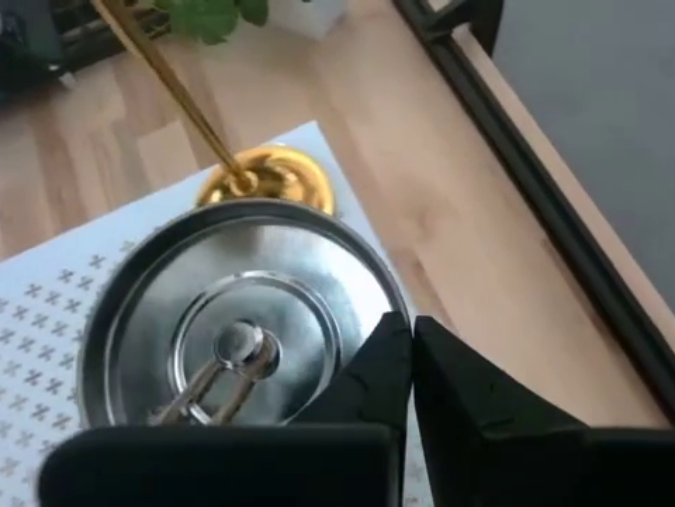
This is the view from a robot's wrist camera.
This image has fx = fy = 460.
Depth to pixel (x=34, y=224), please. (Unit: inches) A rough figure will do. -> about 16 inches
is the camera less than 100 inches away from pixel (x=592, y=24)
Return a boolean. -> true
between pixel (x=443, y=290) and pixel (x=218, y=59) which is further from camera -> pixel (x=218, y=59)
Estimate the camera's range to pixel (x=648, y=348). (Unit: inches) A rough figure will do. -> about 11 inches
